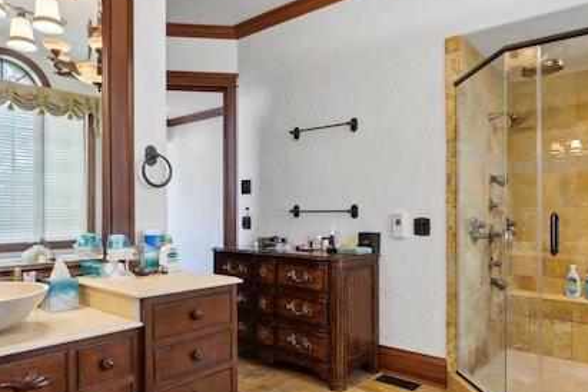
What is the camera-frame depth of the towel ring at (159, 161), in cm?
220.1
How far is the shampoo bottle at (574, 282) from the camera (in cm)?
330.3
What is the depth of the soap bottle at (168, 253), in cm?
210.7
